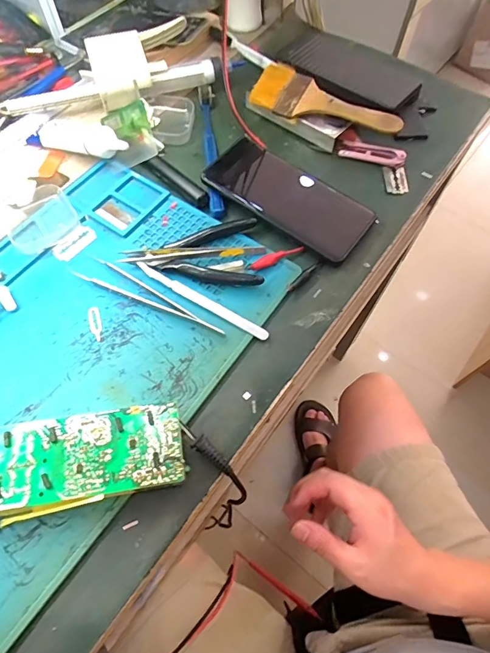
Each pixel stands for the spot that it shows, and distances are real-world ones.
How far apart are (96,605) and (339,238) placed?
34.2 cm

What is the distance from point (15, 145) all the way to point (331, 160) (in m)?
0.35

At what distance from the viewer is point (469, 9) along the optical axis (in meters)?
1.66

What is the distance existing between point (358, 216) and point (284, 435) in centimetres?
74.6

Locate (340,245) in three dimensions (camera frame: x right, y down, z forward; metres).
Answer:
(0.088, -0.075, 0.384)

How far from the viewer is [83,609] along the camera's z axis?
263 millimetres

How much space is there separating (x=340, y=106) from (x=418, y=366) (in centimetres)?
87.5

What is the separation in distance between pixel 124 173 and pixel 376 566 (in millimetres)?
436

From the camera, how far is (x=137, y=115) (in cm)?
44.7

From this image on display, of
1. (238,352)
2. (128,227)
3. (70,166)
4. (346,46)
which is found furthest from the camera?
(346,46)

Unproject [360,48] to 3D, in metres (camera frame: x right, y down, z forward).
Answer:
(0.147, -0.354, 0.529)

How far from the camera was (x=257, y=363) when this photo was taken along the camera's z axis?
1.126 ft

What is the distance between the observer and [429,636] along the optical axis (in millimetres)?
410

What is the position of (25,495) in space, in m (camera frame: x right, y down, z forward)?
(-0.143, 0.110, 0.271)

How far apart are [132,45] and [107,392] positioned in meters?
0.38

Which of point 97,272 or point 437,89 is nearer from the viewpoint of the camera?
point 97,272

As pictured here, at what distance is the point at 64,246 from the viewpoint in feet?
1.28

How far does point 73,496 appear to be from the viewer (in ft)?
0.89

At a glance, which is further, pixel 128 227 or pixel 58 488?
pixel 128 227

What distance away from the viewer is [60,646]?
0.832ft

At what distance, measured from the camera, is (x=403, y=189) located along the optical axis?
42.8cm

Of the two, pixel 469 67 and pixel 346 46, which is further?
pixel 469 67

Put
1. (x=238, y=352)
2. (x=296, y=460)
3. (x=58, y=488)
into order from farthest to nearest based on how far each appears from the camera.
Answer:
(x=296, y=460), (x=238, y=352), (x=58, y=488)
